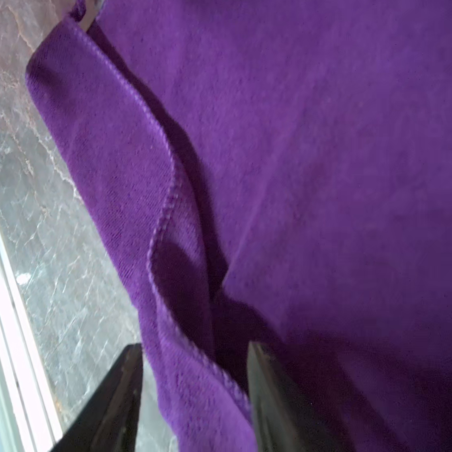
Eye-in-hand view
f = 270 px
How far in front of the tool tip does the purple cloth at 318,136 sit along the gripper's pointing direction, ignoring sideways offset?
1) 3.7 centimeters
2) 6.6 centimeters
1

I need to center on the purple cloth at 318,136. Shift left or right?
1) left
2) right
2

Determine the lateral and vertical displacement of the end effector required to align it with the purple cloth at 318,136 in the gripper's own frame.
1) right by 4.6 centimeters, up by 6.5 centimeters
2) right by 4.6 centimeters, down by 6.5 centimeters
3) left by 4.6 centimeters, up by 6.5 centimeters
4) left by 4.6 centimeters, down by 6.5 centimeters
1

